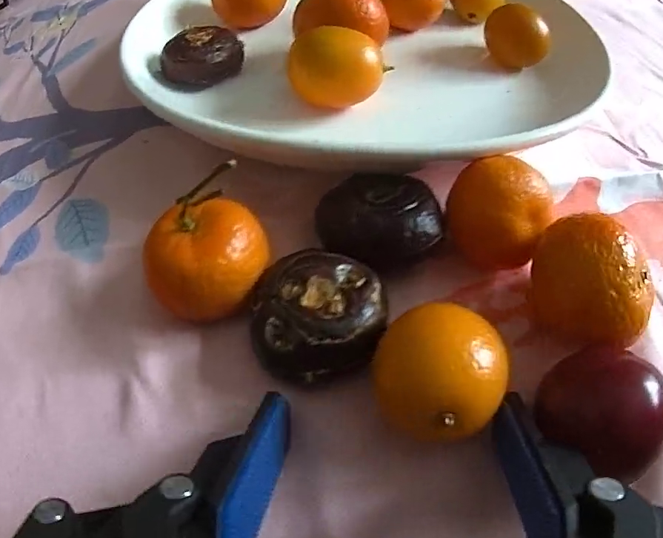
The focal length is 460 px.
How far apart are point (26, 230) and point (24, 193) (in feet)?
0.09

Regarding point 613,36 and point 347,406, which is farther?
point 613,36

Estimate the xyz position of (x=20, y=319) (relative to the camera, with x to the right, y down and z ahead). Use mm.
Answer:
(-122, 18, 147)

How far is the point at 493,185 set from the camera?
134 mm

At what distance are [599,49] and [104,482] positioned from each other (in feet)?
0.94

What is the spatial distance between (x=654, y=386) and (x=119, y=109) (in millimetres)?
258

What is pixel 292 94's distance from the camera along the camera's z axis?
0.660 ft

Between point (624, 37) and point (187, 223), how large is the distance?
33.5 centimetres

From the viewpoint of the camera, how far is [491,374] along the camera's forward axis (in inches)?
4.02

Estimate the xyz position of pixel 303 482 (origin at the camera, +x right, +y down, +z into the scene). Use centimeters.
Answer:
(-0.9, 5.8, 11.5)

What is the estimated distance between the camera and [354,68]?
0.17 meters

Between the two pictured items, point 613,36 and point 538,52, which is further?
point 613,36

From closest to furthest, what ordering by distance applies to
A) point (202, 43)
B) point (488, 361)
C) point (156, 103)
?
point (488, 361)
point (156, 103)
point (202, 43)

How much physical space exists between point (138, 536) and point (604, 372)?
0.11 m

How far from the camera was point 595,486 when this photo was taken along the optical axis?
0.07m

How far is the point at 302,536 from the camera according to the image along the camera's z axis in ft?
0.35

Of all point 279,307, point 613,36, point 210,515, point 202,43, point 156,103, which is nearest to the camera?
point 210,515

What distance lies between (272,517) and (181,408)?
42mm

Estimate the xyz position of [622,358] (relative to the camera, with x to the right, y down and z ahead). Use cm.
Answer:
(7.7, 2.4, 10.2)

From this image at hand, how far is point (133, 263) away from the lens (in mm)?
159

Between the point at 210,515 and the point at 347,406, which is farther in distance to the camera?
the point at 347,406

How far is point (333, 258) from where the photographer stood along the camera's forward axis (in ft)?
0.44

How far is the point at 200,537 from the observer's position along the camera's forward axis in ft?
0.22
